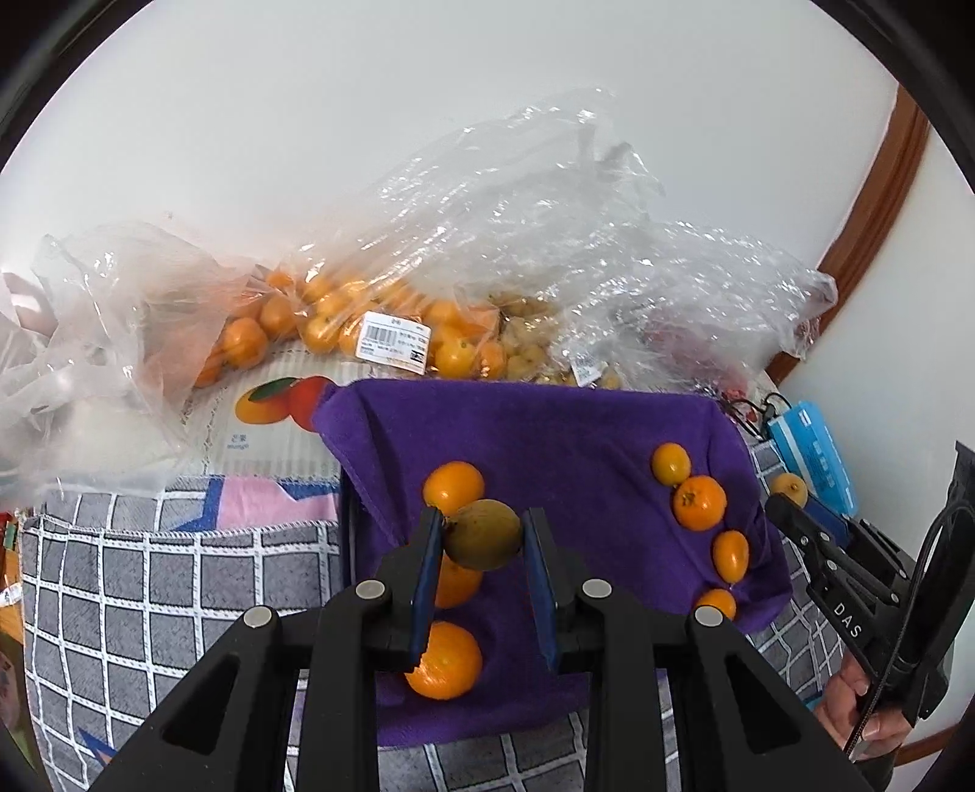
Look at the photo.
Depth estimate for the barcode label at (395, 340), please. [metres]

around 0.271 metres

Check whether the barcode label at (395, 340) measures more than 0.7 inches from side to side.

yes

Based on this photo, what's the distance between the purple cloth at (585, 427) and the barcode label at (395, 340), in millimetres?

around 160 millimetres

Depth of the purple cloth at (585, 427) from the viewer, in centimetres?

around 28.4 centimetres

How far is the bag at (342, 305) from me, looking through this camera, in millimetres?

around 265 millimetres

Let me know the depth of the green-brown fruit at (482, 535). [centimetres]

around 10.9 centimetres

